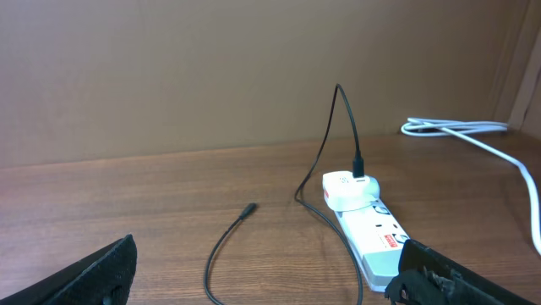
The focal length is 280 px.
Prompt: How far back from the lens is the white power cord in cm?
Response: ~59.4 cm

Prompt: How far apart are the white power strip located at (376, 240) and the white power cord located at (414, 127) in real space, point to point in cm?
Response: ~38.4 cm

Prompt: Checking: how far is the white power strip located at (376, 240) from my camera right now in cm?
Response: ~30.2 cm

